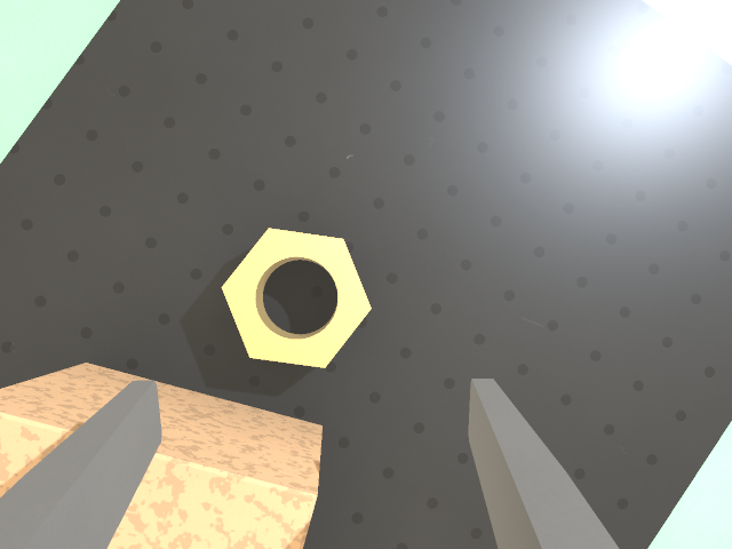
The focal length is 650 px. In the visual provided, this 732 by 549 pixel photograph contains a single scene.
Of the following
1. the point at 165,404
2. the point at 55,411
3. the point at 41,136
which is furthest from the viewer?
the point at 41,136

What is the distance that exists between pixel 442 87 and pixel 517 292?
0.237ft

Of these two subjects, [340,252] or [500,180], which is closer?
[340,252]

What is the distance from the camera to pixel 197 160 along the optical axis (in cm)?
21.0

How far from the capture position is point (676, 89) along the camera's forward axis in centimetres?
21.8

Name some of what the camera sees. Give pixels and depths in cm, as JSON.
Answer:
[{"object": "nut", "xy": [255, 315], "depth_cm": 18.9}]

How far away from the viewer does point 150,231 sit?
0.684ft

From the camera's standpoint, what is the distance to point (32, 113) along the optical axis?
209 millimetres

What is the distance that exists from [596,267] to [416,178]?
0.219 ft

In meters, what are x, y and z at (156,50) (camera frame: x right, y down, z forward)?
(-0.068, -0.073, 0.210)

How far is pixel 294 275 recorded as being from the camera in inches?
8.29

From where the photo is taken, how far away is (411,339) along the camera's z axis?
212mm

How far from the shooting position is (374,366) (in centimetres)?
21.1

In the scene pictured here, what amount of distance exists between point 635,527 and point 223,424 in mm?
141

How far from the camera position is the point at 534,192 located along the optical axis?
215 mm

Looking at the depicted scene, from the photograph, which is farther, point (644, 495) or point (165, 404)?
point (644, 495)

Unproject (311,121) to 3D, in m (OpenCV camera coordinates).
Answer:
(-0.018, -0.050, 0.212)

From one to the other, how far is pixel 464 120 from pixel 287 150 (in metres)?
0.059
